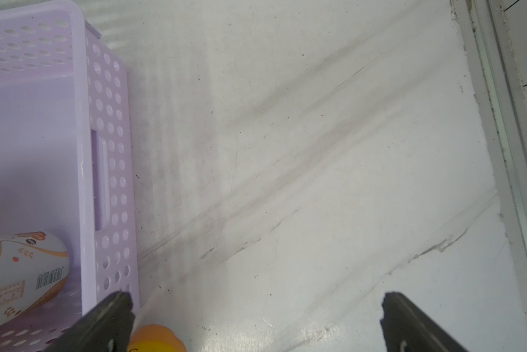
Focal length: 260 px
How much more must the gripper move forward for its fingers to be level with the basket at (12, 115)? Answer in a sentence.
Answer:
The approach-axis offset between the TCP and the basket at (12, 115) is 8.0 in.
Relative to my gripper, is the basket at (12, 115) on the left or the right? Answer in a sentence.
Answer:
With the gripper as reference, the basket at (12, 115) sits to the left.
